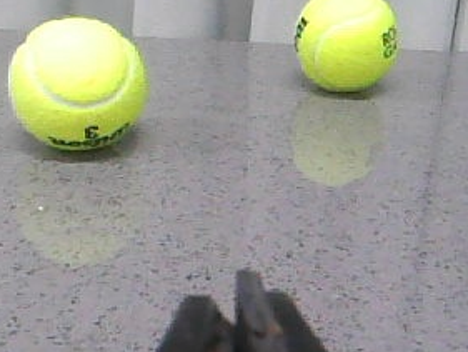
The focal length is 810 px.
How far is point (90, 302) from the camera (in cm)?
29.0
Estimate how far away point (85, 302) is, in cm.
29.0
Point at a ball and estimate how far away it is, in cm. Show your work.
Pixel: (75, 74)
Endpoints: (9, 83), (147, 83)
Size in pixels = 147 - 9 = 138 px
True size: about 6.6 cm
Depth = focal length * true size / size in pixels = 810 * 6.6 / 138 = 38.7 cm
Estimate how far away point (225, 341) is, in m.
0.111
